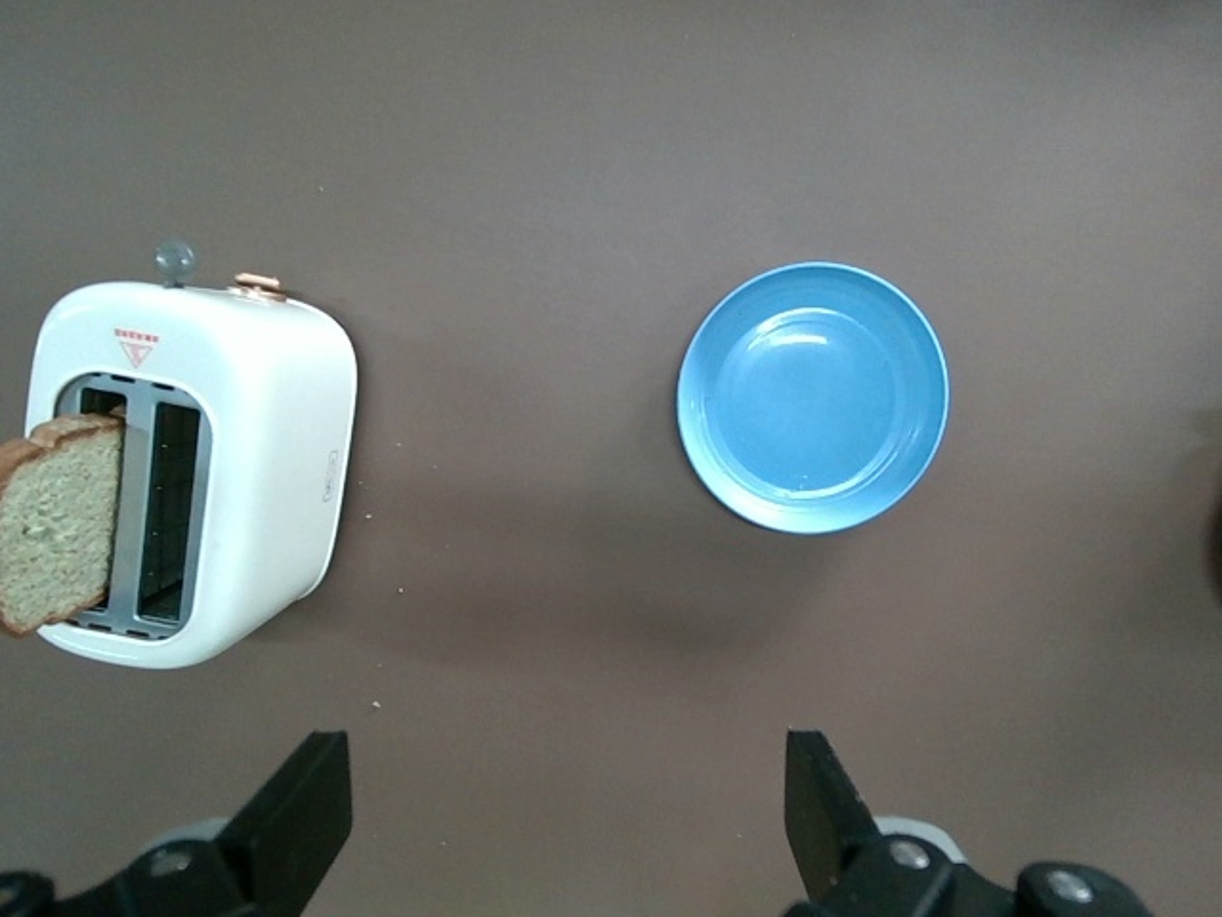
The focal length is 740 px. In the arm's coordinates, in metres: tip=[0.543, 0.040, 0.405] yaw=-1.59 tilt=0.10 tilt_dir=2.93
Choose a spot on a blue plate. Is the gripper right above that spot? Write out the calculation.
Blue plate: pixel (812, 381)
Where the gripper would land: (614, 449)
Offset right in the picture ≈ 0.150 m
Offset up in the picture ≈ 0.051 m
Picture right, in the arm's axes = (cos(yaw), sin(yaw)) = (cos(-1.59), sin(-1.59)) = (-0.019, -1.000)
Picture up, in the arm's axes = (-sin(yaw), cos(yaw)) = (1.000, -0.019)
Move = offset right × picture right + offset up × picture up = 0.150 × (-0.019, -1.000) + 0.051 × (1.000, -0.019) = (0.048, -0.151) m
Target = tip + move = (0.543, 0.040) + (0.048, -0.151) = (0.591, -0.111) m
Distance to move = √(0.048² + (-0.151)²) = 0.158 m
Lined up (within 0.02 m)? 0.158 ≥ 0.02, so no
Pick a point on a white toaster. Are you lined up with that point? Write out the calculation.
White toaster: pixel (231, 381)
Where the gripper would land: (614, 449)
Offset right in the picture ≈ -0.204 m
Offset up in the picture ≈ 0.067 m
Picture right, in the arm's axes = (cos(yaw), sin(yaw)) = (cos(-1.59), sin(-1.59)) = (-0.019, -1.000)
Picture up, in the arm's axes = (-sin(yaw), cos(yaw)) = (1.000, -0.019)
Move = offset right × picture right + offset up × picture up = -0.204 × (-0.019, -1.000) + 0.067 × (1.000, -0.019) = (0.071, 0.203) m
Target = tip + move = (0.543, 0.040) + (0.071, 0.203) = (0.614, 0.243) m
Distance to move = √(0.071² + 0.203²) = 0.215 m
Lined up (within 0.02 m)? 0.215 ≥ 0.02, so no
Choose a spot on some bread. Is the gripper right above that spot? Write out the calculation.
Bread: pixel (58, 472)
Where the gripper would land: (614, 449)
Offset right in the picture ≈ -0.278 m
Offset up in the picture ≈ 0.024 m, after correcting for the viewing angle (in raw pixels, the point is below the landing spot)
Picture right, in the arm's axes = (cos(yaw), sin(yaw)) = (cos(-1.59), sin(-1.59)) = (-0.019, -1.000)
Picture up, in the arm's axes = (-sin(yaw), cos(yaw)) = (1.000, -0.019)
Move = offset right × picture right + offset up × picture up = -0.278 × (-0.019, -1.000) + 0.024 × (1.000, -0.019) = (0.029, 0.278) m
Target = tip + move = (0.543, 0.040) + (0.029, 0.278) = (0.572, 0.318) m
Distance to move = √(0.029² + 0.278²) = 0.280 m
Lined up (within 0.02 m)? 0.280 ≥ 0.02, so no
